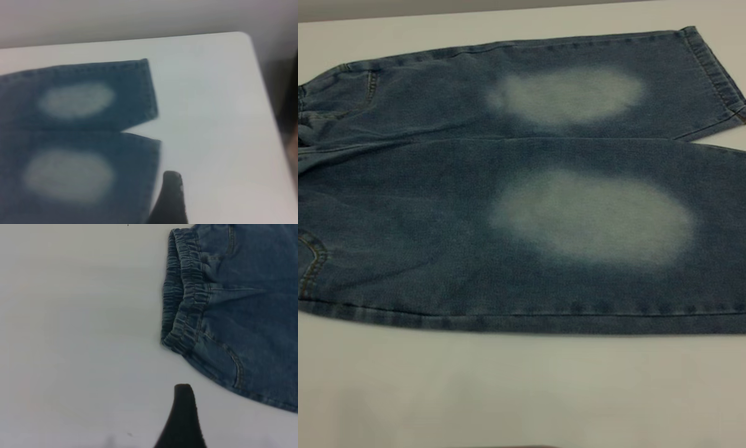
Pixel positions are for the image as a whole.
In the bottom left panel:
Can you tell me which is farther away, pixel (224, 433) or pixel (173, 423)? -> pixel (224, 433)
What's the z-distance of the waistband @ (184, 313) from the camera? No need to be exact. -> roughly 43 cm
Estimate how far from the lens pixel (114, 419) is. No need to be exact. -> roughly 40 cm
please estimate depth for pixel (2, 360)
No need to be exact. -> roughly 41 cm
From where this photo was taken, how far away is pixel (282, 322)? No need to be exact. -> roughly 46 cm
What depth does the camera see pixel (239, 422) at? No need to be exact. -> roughly 41 cm
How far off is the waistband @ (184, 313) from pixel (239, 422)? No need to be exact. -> roughly 18 cm
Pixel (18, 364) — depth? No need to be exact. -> roughly 41 cm
